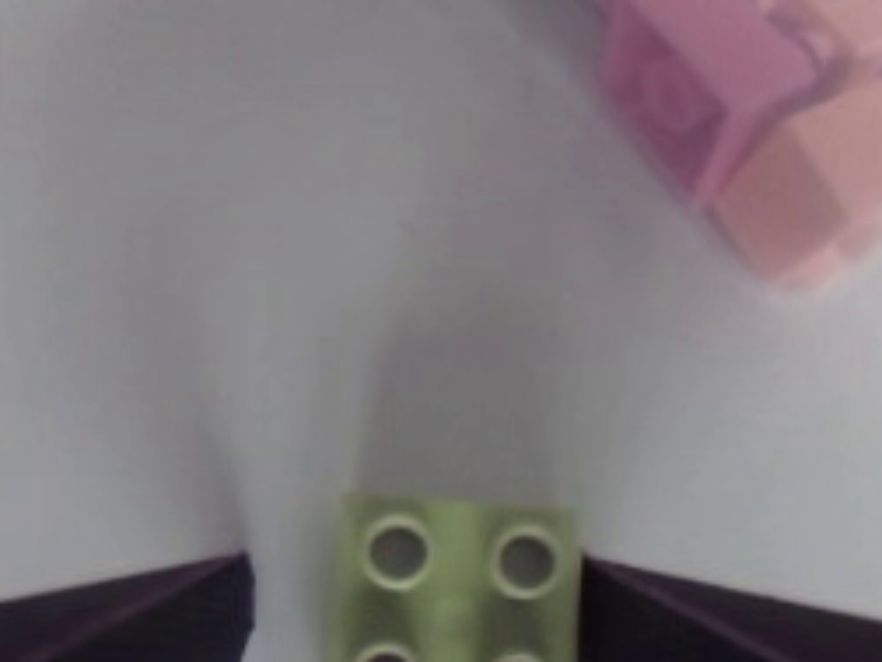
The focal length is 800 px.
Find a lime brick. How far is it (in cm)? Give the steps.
Position in the image: (453, 618)
Edges: (332, 612), (576, 629)
Span in the image = √((576 - 332)² + (629 - 612)²) = 245 px
Actual span ≈ 3.1 cm
Distance from the camera = focal length · actual span / span in the image = 800 · 3.1 / 245 = 10.1 cm
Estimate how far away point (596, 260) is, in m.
0.137
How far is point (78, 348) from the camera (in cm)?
12.9
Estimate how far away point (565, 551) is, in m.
0.097
